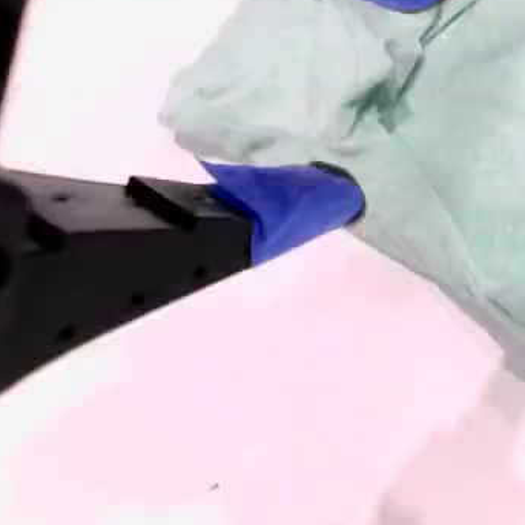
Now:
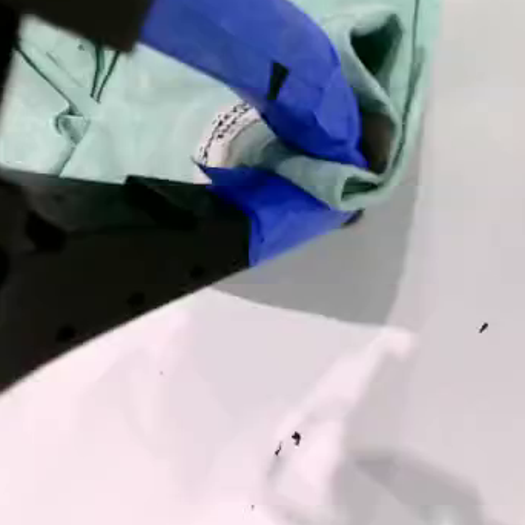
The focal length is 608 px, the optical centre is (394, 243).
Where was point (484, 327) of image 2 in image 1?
out of view
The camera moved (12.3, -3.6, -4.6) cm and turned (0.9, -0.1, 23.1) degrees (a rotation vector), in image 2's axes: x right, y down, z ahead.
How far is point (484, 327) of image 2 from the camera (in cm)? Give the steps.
Match in image 1: out of view, so can't triangulate
Depth ≈ 13.3 cm
